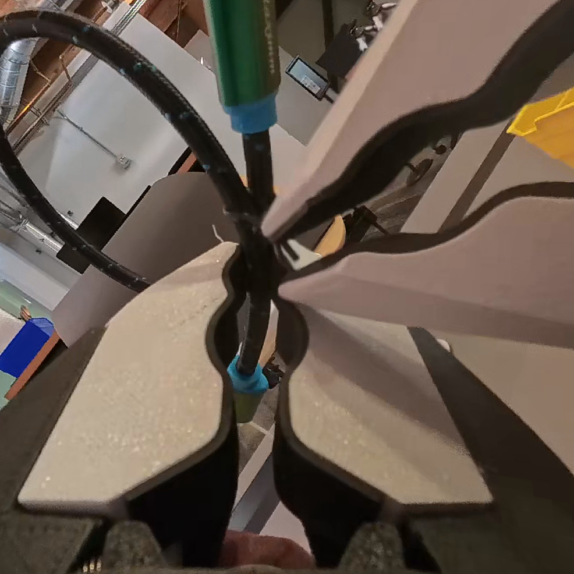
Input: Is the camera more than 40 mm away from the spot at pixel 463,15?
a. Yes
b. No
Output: a
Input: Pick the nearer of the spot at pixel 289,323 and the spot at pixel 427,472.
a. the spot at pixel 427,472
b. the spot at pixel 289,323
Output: a
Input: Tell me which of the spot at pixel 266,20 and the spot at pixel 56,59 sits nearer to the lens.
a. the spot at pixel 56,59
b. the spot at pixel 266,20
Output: b
